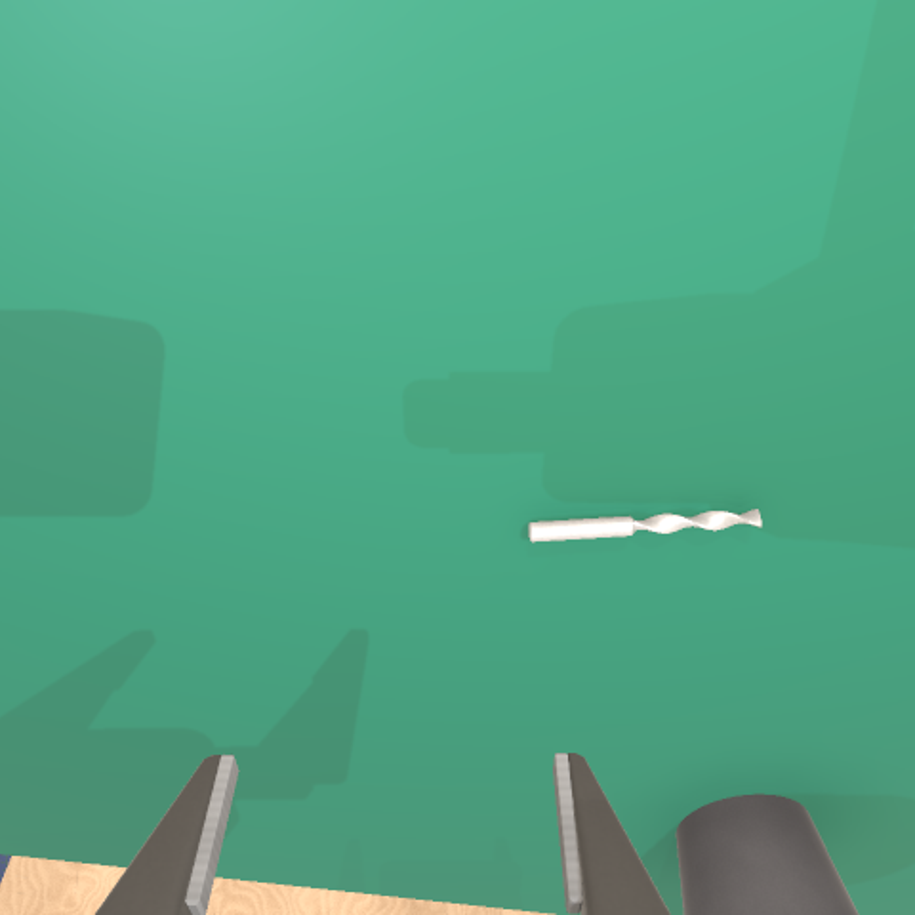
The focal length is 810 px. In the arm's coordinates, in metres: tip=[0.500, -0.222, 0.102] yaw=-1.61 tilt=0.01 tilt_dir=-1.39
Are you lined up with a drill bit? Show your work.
Drill bit: at (630, 525)
Where the gripper would land: (414, 423)
Error right in the image ≈ 0.057 m
Error up in the image ≈ -0.031 m
Image right, in the arm's axes = (cos(yaw), sin(yaw)) = (cos(-1.61), sin(-1.61)) = (-0.039, -0.999)
Image up, in the arm's axes = (-sin(yaw), cos(yaw)) = (0.999, -0.039)
Move = error right * image right + error up * image up = 0.057 * (-0.039, -0.999) + (-0.031) * (0.999, -0.039) = (-0.033, -0.056) m
Goal = tip + move = (0.500, -0.222) + (-0.033, -0.056) = (0.467, -0.278) m
Distance to move = sqrt((-0.033)^2 + (-0.056)^2) = 0.065 m
Lined up (within 0.02 m)? 0.065 >= 0.02, so no
